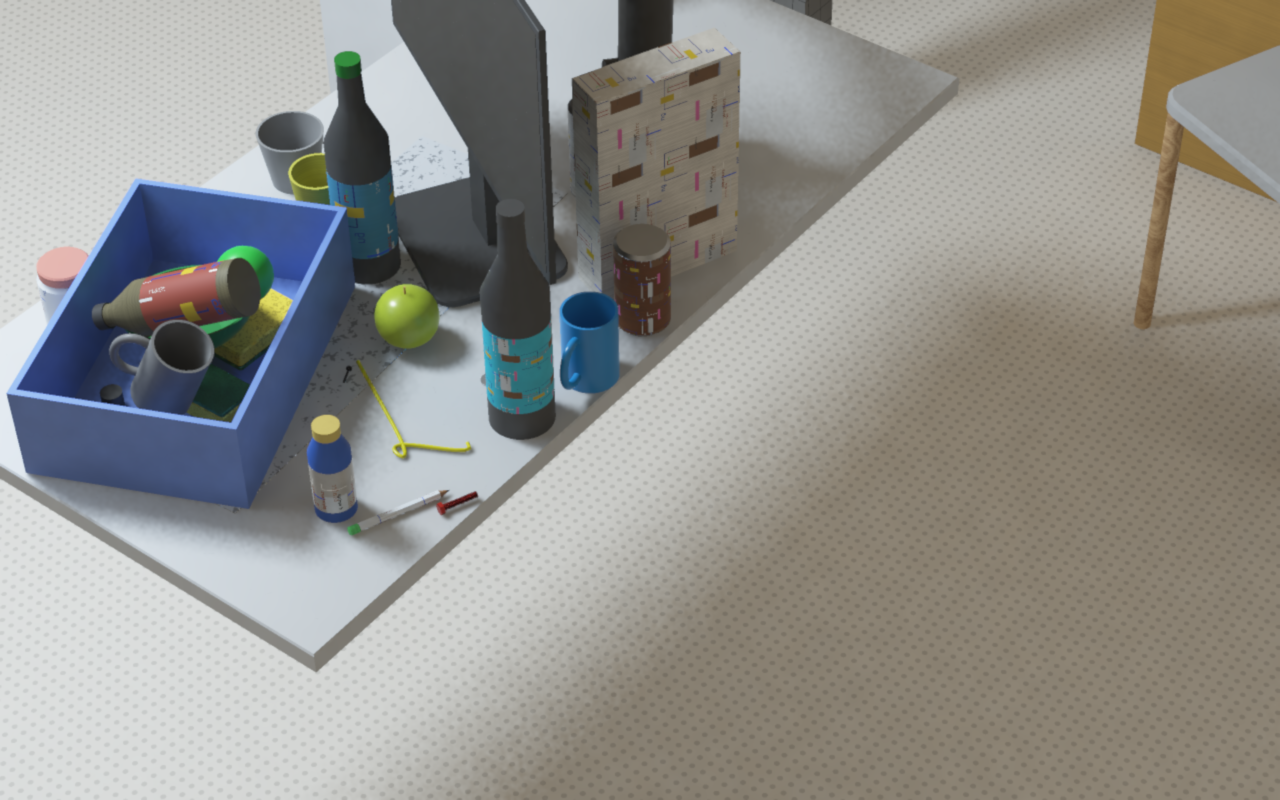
In camera coordinates, the bottle at <184, 298> has a depth of 2.78 m.
Measured in 3D, the distance from the mug at <167, 366> to the monitor at <498, 132> is 0.45 m.
A string stretched from pixel <573, 368> to the box at <658, 153> would measure 0.27 m.
The segment joining the bottle at <184, 298> and pixel <936, 639> has a length of 1.37 m.
Pixel <540, 174> is at a depth of 2.72 m.
The box at <658, 153> is at a depth of 2.91 m.
Along the camera's viewing axis, the monitor at <498, 132> is 2.84 m out.
From where the picture was taken, the mug at <167, 366> is about 2.74 m away.
